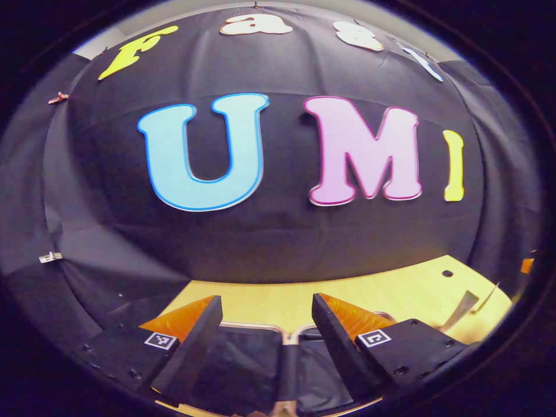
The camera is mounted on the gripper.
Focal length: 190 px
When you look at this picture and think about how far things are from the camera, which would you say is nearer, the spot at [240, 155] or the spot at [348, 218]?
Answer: spot at [240, 155]
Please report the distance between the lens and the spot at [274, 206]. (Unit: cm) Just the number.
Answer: 42.1
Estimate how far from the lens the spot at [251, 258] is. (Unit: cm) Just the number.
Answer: 48.8
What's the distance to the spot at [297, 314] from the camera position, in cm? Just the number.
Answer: 41.9
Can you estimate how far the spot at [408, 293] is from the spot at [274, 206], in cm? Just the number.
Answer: 51.3
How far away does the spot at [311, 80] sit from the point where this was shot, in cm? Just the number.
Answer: 36.5
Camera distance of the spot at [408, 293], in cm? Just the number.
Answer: 40.8
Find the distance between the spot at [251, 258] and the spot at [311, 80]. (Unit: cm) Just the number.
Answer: 56.8
